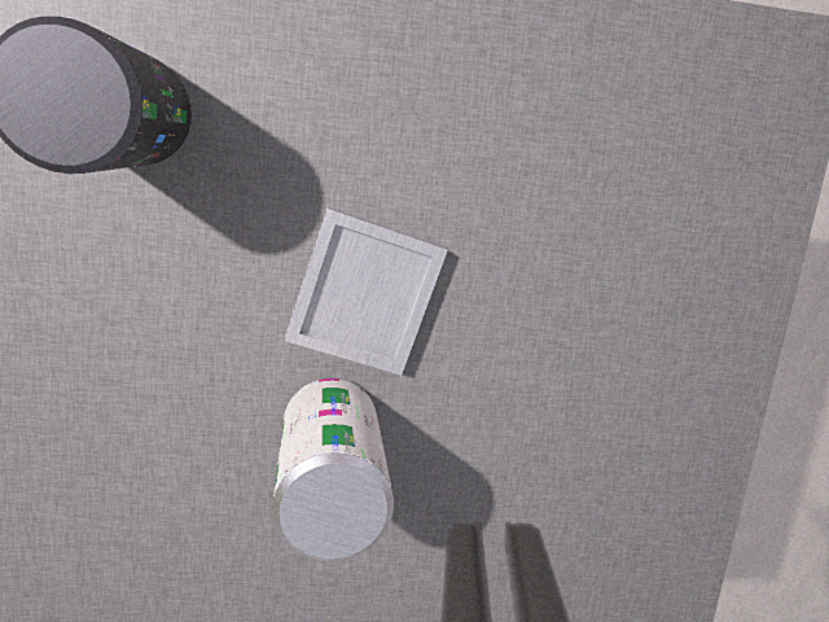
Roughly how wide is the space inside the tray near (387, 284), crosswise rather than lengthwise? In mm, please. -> 68
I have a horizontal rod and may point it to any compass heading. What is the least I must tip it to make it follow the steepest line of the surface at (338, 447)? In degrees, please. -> 89
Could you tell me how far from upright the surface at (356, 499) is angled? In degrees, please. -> 90
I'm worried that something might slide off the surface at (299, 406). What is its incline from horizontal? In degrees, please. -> 90
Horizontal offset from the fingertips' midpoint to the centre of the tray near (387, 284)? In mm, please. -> 38
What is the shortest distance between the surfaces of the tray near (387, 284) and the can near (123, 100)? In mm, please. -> 96
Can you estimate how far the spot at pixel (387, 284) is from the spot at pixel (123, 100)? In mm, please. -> 204
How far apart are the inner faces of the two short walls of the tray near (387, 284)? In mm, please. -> 77
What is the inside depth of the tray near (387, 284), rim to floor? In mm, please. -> 8
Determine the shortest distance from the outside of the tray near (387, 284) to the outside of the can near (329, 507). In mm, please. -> 18
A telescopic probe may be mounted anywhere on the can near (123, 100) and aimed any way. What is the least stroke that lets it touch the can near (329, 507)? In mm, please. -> 174
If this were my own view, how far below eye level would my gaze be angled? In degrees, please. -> 73
